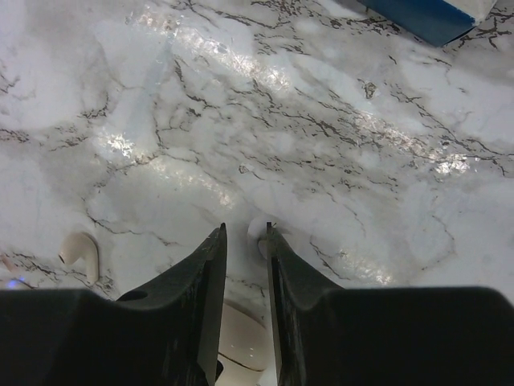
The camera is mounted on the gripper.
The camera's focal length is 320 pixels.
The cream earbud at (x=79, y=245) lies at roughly 174 mm from the camera.
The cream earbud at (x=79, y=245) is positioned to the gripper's left.
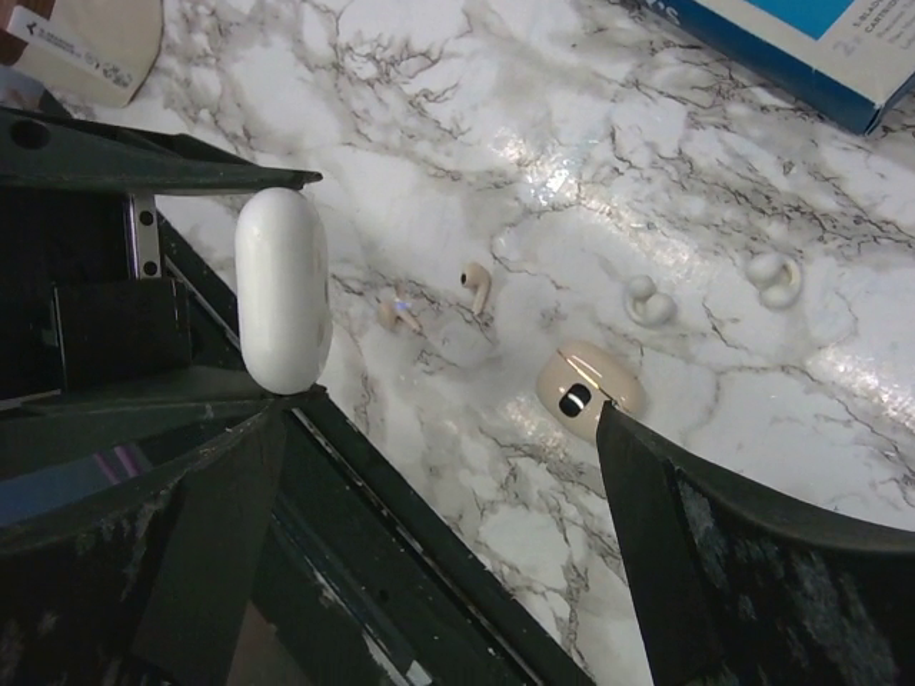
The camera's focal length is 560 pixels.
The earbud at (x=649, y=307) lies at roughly 292 mm from the camera.
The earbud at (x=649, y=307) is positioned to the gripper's right.
